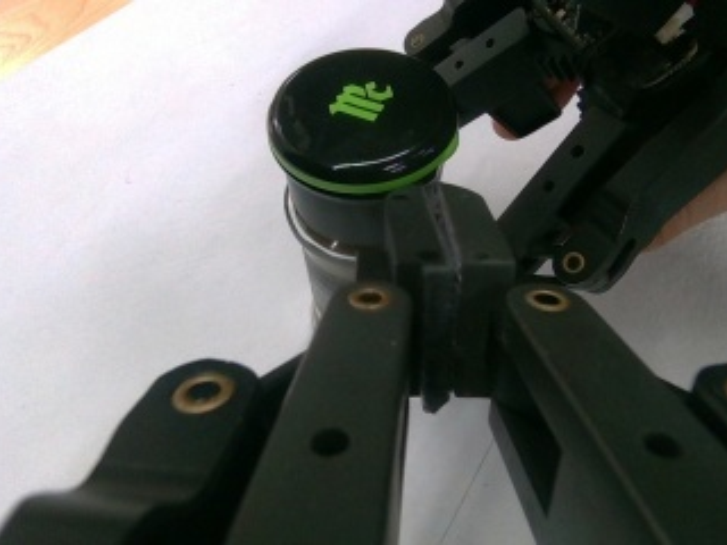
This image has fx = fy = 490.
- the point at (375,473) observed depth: 2.0 in
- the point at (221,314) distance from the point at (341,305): 5.3 in
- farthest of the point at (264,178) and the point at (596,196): The point at (264,178)
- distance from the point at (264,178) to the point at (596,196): 6.4 in
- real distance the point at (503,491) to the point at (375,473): 5.3 in
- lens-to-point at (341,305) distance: 3.0 in
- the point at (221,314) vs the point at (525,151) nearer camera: The point at (221,314)
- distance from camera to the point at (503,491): 6.5 in
